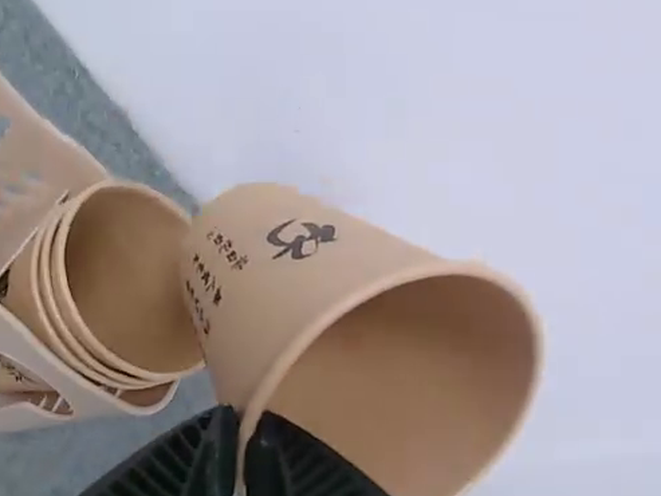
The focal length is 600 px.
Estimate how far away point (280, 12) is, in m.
0.399
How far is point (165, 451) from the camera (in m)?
0.109
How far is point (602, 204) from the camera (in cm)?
42.4
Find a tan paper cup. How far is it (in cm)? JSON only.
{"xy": [114, 252], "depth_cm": 25.7}
